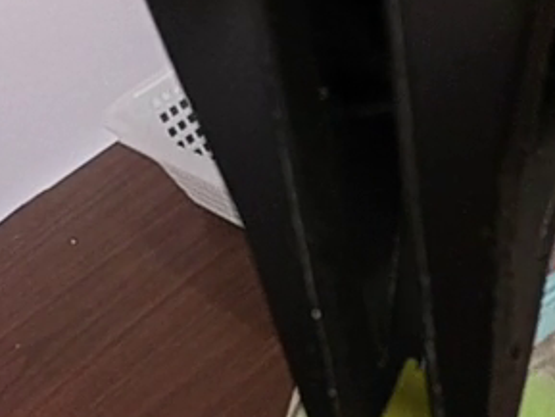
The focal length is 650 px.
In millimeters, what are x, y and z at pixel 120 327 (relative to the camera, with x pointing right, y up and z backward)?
(-115, -85, -456)

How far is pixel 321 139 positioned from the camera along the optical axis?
0.236 ft

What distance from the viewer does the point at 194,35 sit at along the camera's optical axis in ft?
0.232

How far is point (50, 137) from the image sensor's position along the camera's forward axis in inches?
27.55

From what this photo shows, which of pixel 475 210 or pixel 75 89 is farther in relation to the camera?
pixel 75 89

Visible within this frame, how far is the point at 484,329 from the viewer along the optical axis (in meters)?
0.060

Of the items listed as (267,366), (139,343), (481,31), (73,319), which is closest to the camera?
(481,31)

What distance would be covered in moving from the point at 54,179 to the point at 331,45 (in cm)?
69.4

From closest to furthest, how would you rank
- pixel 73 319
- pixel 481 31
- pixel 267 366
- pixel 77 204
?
pixel 481 31 → pixel 267 366 → pixel 73 319 → pixel 77 204

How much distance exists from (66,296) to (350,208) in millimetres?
480

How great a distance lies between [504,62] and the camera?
0.055 meters

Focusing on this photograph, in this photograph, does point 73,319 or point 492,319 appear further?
point 73,319

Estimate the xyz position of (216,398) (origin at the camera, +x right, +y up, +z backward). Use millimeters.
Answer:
(-39, -113, -375)

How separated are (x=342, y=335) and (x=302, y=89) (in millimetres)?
27

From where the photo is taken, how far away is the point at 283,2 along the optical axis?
2.72 inches

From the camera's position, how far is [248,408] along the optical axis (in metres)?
0.362

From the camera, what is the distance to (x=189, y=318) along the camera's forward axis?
44.0 centimetres

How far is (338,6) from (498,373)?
0.154ft

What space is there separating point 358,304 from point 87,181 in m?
0.625

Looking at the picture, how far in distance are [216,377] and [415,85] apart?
352mm

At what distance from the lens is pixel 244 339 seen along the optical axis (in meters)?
0.407

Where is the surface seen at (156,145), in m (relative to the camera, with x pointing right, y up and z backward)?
(-0.080, 0.041, -0.420)

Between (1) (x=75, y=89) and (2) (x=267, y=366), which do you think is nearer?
(2) (x=267, y=366)
